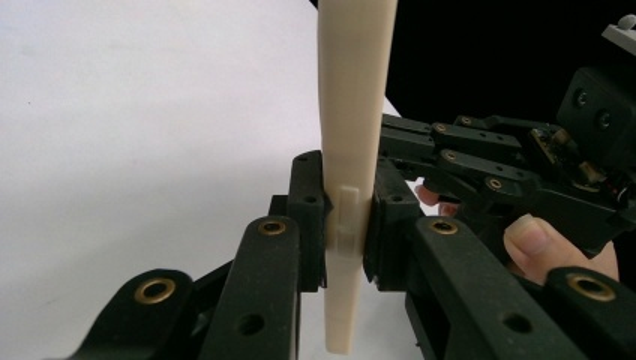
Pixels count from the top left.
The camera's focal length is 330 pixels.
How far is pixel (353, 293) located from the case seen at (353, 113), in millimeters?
About 60 mm apart.
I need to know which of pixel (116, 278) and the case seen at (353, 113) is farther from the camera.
Pixel (116, 278) is deeper.
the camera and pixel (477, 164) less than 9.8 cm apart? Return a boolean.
false
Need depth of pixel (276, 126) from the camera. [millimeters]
Maybe 313 mm.
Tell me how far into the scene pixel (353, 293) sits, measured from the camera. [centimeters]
About 10.5 cm.
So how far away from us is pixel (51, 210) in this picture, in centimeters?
About 16.7 cm from the camera.
